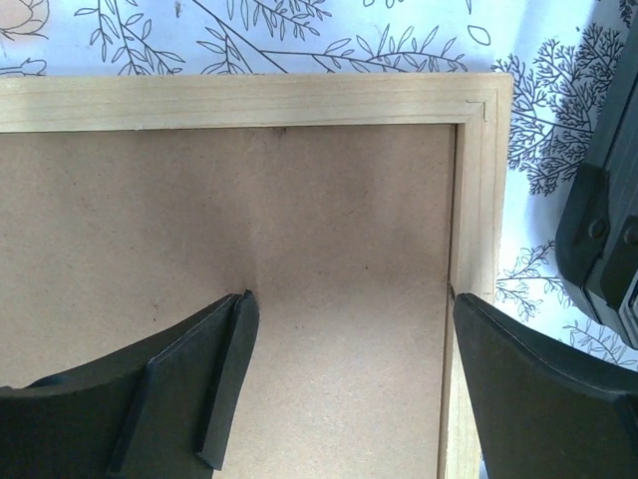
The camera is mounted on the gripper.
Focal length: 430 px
is pixel x=386, y=93 more distant from the lens than pixel x=579, y=384
=> Yep
Is pixel x=311, y=165 nearer to the point the photo was taken from than pixel x=107, y=394?
=> Nope
depth from camera for pixel x=99, y=201
[centimeters] Leave out the unit.
=> 14.8
Quick one: depth of pixel x=525, y=386 (centimeters)? Leave out the unit.
=> 8.4
distance from pixel x=99, y=201 to pixel x=311, y=165 (centimeters)? Leave out the unit.
=> 7.1
Pixel x=143, y=345 — depth (centimeters)? Leave out the unit.
=> 9.8
